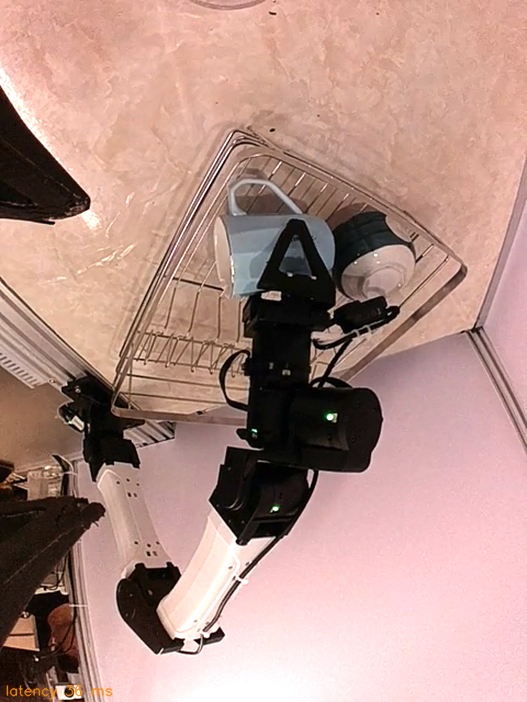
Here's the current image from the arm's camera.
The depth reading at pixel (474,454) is 27.0 inches.
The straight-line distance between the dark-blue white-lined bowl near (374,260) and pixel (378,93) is 7.1 inches.
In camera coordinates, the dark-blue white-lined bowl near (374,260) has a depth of 15.7 inches.
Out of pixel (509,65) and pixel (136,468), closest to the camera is pixel (509,65).
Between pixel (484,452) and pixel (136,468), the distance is 26.1 inches.
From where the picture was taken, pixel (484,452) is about 26.8 inches away.
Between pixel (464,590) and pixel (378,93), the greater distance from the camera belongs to pixel (464,590).
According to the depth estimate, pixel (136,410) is 25.6 inches from the camera.
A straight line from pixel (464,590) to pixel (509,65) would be 31.9 inches long.
